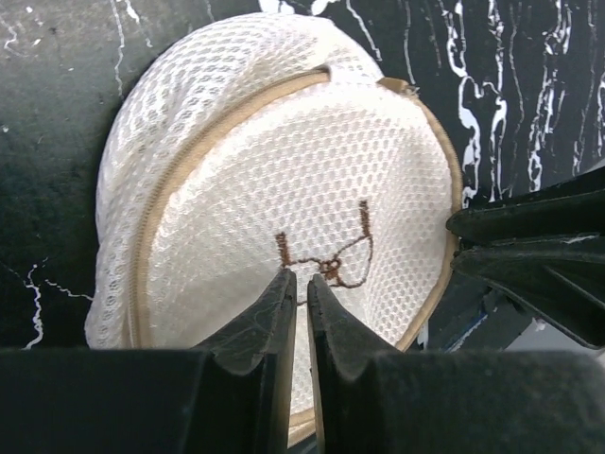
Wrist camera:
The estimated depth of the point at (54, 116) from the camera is one hundred thirty-seven millimetres.
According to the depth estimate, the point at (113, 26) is one hundred forty-two millimetres from the camera.
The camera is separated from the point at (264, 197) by one hundred forty-four millimetres.
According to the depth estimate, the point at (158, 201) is one hundred twenty-one millimetres from the camera.
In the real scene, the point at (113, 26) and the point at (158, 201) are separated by seventy millimetres, point to point.
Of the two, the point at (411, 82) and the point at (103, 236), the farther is the point at (411, 82).
